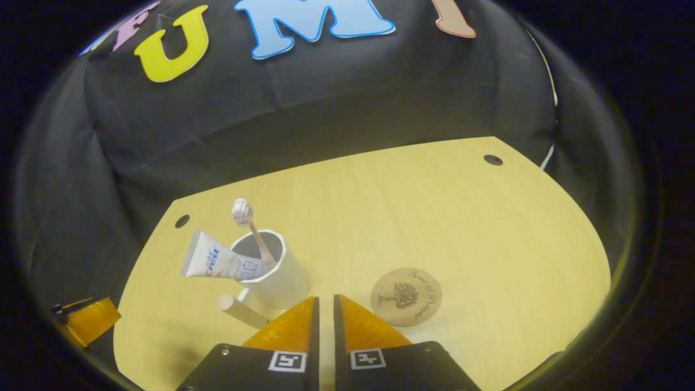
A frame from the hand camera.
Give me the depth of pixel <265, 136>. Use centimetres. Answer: 48.8 centimetres
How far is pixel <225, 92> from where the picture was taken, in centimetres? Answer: 39.1 centimetres
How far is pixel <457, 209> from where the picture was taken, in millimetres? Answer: 324 millimetres
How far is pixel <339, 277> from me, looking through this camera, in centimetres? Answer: 25.9 centimetres
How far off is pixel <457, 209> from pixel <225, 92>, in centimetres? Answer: 58.7 centimetres
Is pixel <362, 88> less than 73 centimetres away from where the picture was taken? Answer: Yes
